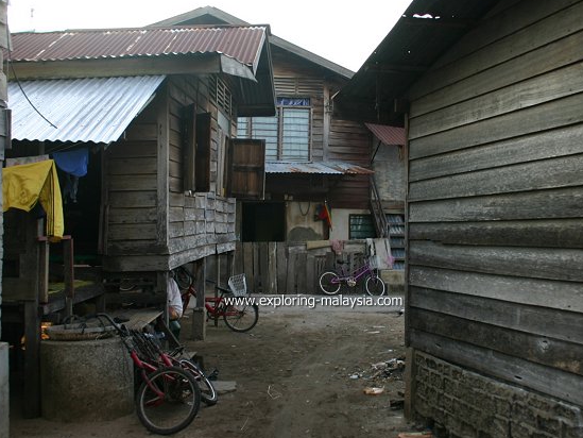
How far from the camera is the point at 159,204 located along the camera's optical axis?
322 inches

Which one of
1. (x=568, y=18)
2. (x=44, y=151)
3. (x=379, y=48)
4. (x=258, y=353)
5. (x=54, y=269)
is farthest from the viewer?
(x=258, y=353)

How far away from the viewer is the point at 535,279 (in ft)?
14.7

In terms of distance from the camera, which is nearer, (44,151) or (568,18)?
(568,18)

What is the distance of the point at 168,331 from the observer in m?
8.67

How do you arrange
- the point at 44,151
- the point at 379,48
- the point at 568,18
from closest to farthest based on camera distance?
the point at 568,18 < the point at 379,48 < the point at 44,151

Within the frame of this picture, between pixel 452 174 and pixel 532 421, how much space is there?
7.79 ft

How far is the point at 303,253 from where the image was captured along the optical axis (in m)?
17.8

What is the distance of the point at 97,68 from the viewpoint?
30.3 feet

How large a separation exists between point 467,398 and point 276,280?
12629 mm

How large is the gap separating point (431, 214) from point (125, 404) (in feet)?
13.4

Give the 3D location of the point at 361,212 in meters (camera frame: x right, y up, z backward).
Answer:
(2.44, 0.25, -19.56)

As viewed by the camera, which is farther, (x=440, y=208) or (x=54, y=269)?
(x=54, y=269)

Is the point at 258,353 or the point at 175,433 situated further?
the point at 258,353

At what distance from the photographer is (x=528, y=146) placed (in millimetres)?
4594

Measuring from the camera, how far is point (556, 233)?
4257 millimetres

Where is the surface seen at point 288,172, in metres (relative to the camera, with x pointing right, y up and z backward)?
(-0.10, 1.47, -17.86)

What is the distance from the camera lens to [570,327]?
4.12 metres

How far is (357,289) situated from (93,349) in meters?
12.5

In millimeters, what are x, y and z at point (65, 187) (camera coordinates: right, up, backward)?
(-3216, 450, -8119)

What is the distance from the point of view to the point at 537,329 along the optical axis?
4466 millimetres

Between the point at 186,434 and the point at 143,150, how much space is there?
159 inches

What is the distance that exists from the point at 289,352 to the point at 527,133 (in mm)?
7029
